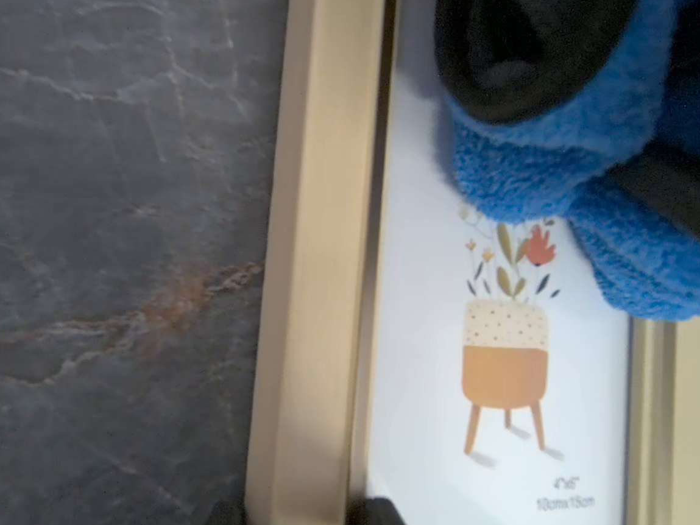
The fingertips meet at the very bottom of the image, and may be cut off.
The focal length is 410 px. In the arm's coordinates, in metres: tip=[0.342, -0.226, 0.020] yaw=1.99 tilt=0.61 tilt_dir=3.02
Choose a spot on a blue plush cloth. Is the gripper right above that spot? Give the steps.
Blue plush cloth: at (529, 169)
Spot straight below the gripper: (290, 521)
Offset right in the image ≈ 0.046 m
Offset up in the image ≈ 0.075 m
Image right, in the arm's axes = (cos(yaw), sin(yaw)) = (cos(1.99), sin(1.99)) = (-0.407, 0.913)
Image up, in the arm's axes = (-sin(yaw), cos(yaw)) = (-0.913, -0.407)
Move = offset right · image right + offset up · image up = 0.046 · (-0.407, 0.913) + 0.075 · (-0.913, -0.407) = (-0.087, 0.011) m
New position = tip + move = (0.342, -0.226) + (-0.087, 0.011) = (0.255, -0.215) m
Length of the move = √((-0.087)² + 0.011²) = 0.088 m
Lined up (within 0.02 m)? 0.088 ≥ 0.02, so no
